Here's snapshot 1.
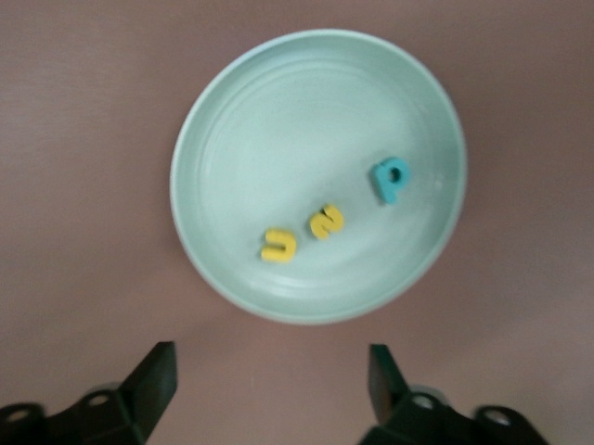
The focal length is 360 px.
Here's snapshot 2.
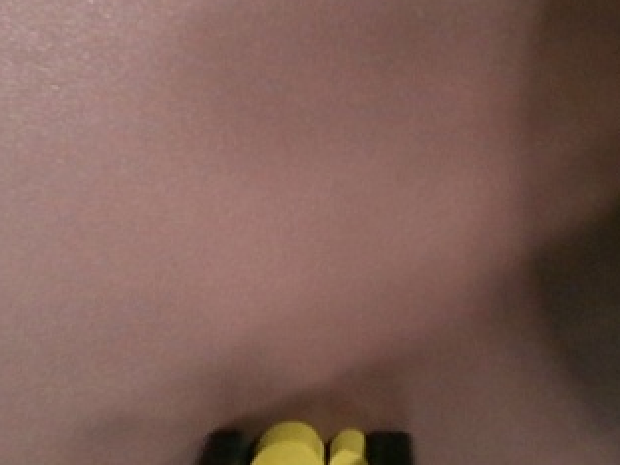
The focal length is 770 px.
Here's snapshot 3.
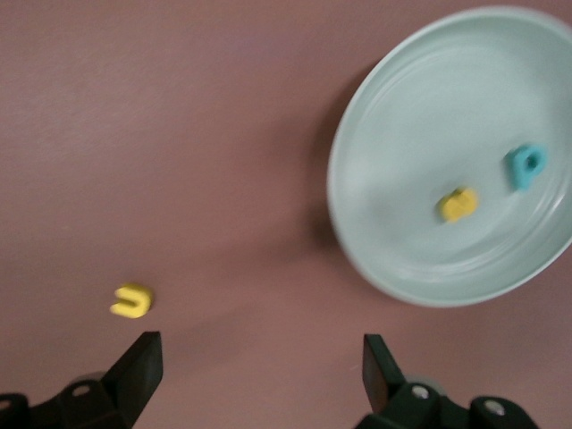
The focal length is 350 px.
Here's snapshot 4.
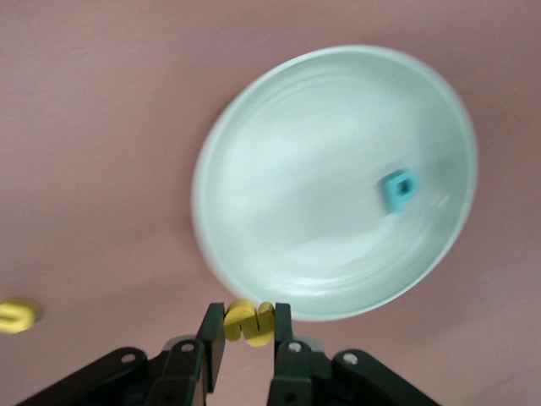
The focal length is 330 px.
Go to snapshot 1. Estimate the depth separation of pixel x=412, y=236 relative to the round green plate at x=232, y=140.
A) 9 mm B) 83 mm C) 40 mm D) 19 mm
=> C
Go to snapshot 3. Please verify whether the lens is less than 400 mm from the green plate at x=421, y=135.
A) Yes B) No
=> A
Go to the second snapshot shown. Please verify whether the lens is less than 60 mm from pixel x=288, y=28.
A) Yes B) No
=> B
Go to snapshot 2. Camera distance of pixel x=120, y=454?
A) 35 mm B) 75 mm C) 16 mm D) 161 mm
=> D
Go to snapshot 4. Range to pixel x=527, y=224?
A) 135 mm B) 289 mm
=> B
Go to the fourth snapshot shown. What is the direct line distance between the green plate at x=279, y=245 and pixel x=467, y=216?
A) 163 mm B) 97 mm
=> A
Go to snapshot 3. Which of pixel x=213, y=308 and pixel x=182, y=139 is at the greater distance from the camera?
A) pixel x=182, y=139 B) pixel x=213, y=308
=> B
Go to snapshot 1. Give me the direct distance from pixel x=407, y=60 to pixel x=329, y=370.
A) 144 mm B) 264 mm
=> B
